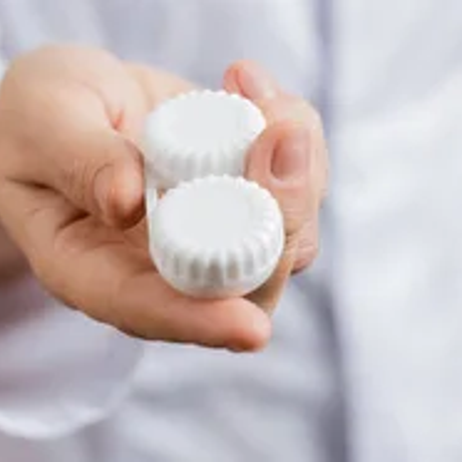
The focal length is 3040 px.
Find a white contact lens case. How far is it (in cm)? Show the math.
Location: (207, 197)
Opposite edges: (190, 93), (224, 296)
Span in pixels = √((224 - 190)² + (296 - 93)²) = 206 px
Physical span ≈ 4.5 cm
Distance = focal length · physical span / span in pixels = 3040 · 4.5 / 206 = 66.4 cm
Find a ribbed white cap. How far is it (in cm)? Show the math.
Location: (217, 237)
Opposite edges: (150, 244), (284, 229)
Span in pixels = √((284 - 150)² + (244 - 229)²) = 135 px
Physical span ≈ 2.9 cm
Distance = focal length · physical span / span in pixels = 3040 · 2.9 / 135 = 65.3 cm
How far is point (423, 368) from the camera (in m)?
0.979
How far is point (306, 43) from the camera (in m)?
0.903
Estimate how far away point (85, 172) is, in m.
0.705
